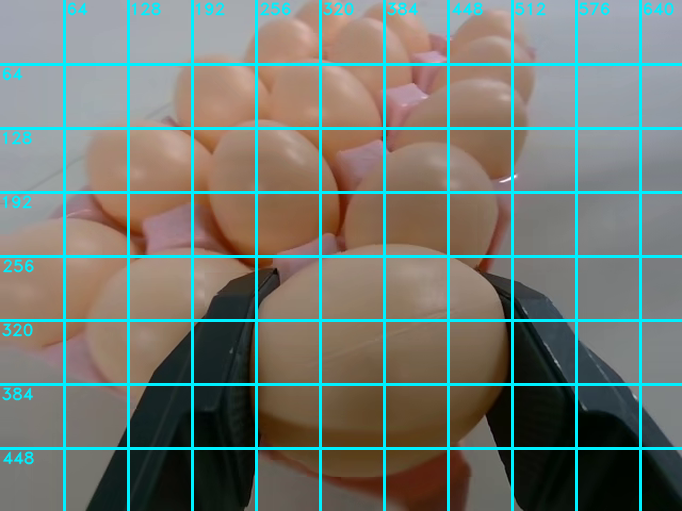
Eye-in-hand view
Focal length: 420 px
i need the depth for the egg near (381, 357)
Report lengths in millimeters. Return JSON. {"result_mm": 64}
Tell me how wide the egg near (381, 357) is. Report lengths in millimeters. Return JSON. {"result_mm": 42}
